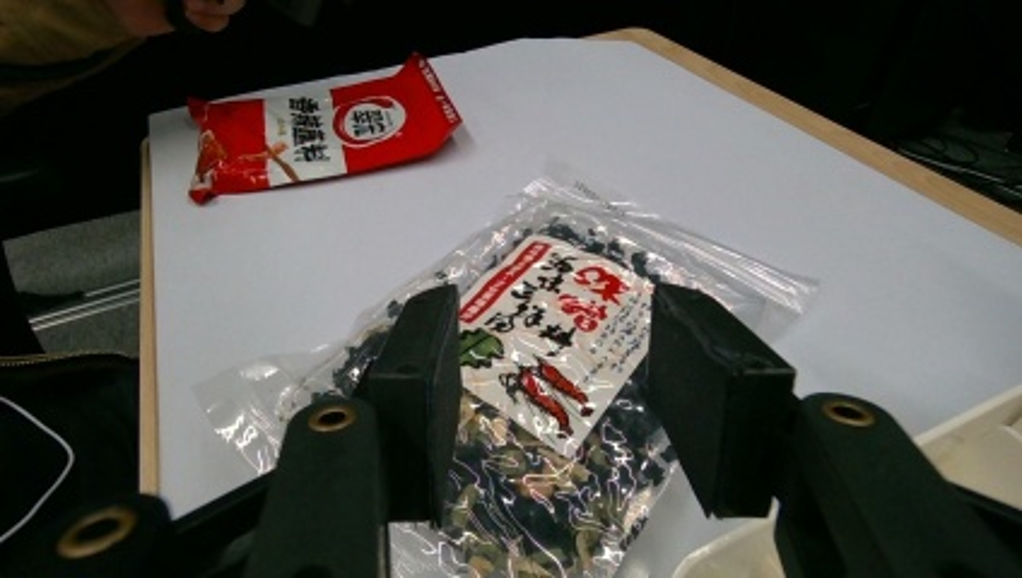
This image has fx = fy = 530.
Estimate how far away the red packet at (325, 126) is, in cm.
42.2
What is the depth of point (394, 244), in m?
0.349
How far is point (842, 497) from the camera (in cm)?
5.7
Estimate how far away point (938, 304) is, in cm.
30.4
